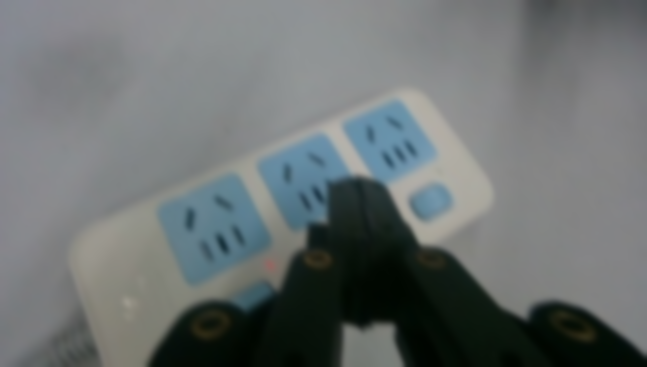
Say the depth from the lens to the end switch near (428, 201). The depth is 142 mm.
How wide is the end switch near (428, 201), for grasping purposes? 12 mm, roughly.
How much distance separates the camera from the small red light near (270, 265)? The camera is 126 mm from the small red light near (270, 265).
